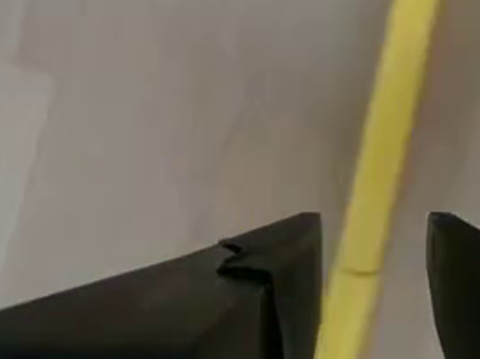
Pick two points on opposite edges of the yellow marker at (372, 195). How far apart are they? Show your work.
Real size ≈ 1.1 cm
Edge pixels: (350, 190), (397, 201)
Size in the image = √((397 - 350)² + (201 - 190)²) = 48 px
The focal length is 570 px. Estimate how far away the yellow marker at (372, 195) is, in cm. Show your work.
Depth = focal length · real size / size in the image = 570 · 1.1 / 48 = 13.1 cm
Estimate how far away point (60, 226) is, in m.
0.145
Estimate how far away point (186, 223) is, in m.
0.141
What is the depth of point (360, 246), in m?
0.133
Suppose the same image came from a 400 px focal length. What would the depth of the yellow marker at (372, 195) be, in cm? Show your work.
Depth = focal length · real size / size in the image = 400 · 1.1 / 48 = 9.2 cm
